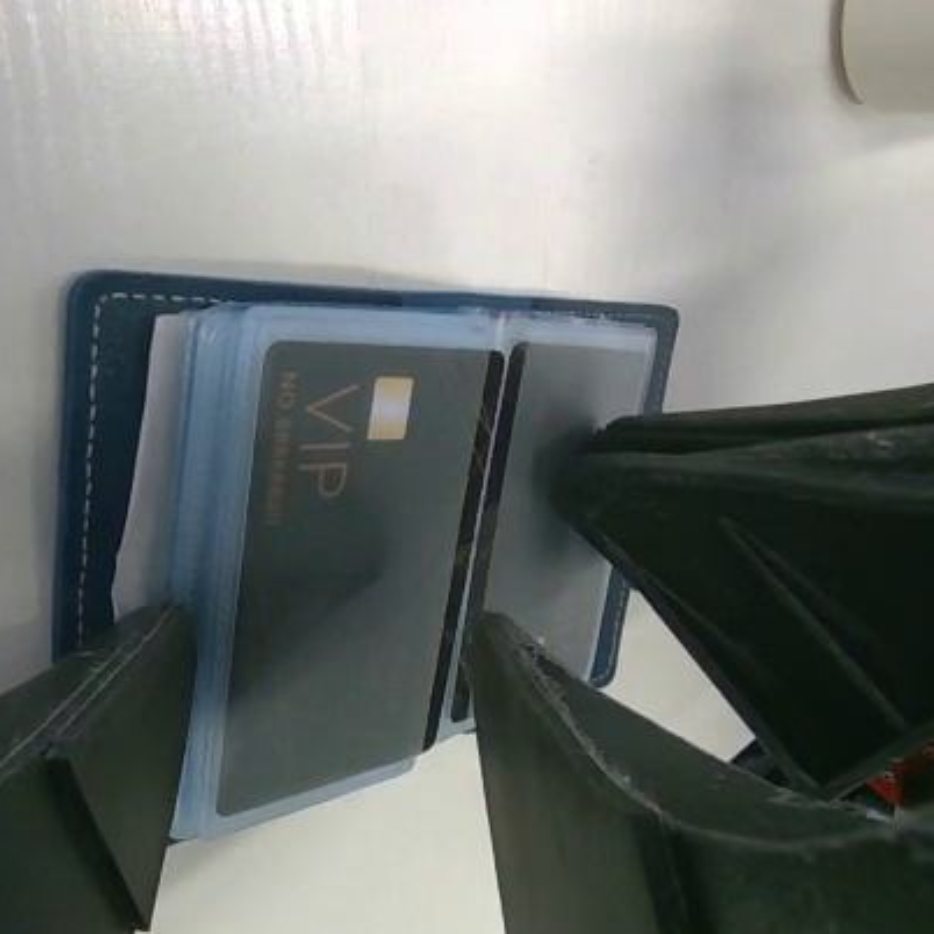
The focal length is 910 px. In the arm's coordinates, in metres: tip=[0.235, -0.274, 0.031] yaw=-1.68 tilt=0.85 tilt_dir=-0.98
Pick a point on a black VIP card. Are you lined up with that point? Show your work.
Black VIP card: at (375, 433)
Where the gripper would land, going straight down: (271, 591)
Gap right in the picture: about 0.022 m
Gap up in the picture: about 0.025 m
Picture right, in the arm's axes = (cos(yaw), sin(yaw)) = (cos(-1.68), sin(-1.68)) = (-0.109, -0.994)
Picture up, in the arm's axes = (-sin(yaw), cos(yaw)) = (0.994, -0.109)
Move = gap right * picture right + gap up * picture up = 0.022 * (-0.109, -0.994) + 0.025 * (0.994, -0.109) = (0.022, -0.025) m
Target = tip + move = (0.235, -0.274) + (0.022, -0.025) = (0.257, -0.299) m
Length of the move = sqrt(0.022^2 + (-0.025)^2) = 0.033 m
Lined up (within 0.02 m)? 0.033 >= 0.02, so no
